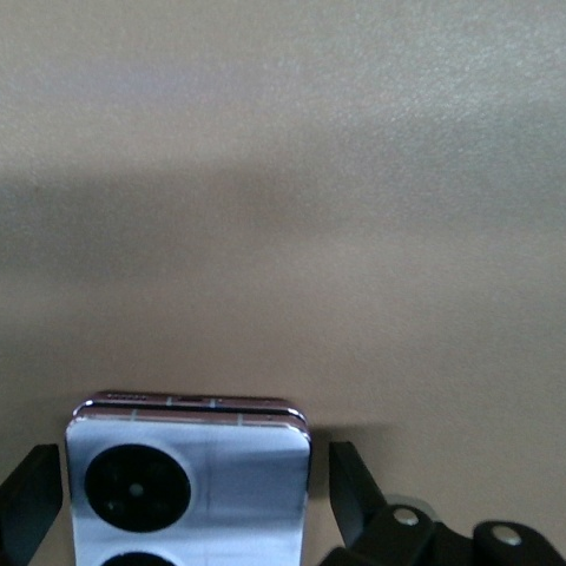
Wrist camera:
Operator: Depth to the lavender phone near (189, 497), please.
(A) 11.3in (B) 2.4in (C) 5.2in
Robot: (C)
